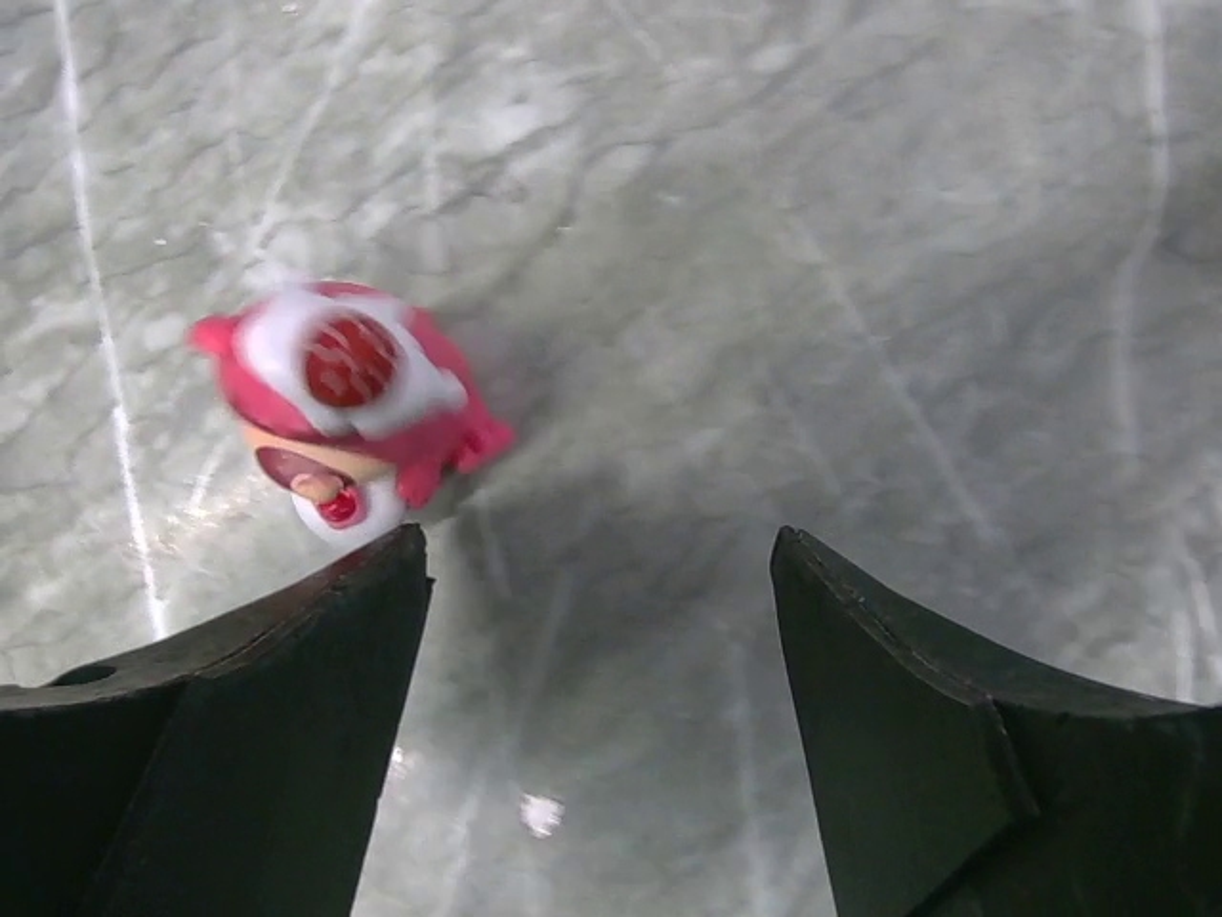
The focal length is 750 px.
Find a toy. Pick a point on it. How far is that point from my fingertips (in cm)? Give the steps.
Where the fingertips would meet: pixel (599, 547), depth ≈ 14.9 cm
Toy: pixel (354, 400), depth ≈ 11.4 cm
Ahead = object depth - fingertip depth = 11.4 - 14.9 = -3.5 cm
Right of the fingertips ≈ -3.6 cm
Down from the fingertips ≈ -2.7 cm
Total distance = sqrt(ahead^2 + right^2 + down^2) = sqrt((-3.5)^2 + (-3.6)^2 + (-2.7)^2) = 5.7 cm
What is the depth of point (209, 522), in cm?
16.3
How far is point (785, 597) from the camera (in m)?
0.14
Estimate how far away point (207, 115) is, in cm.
15.7
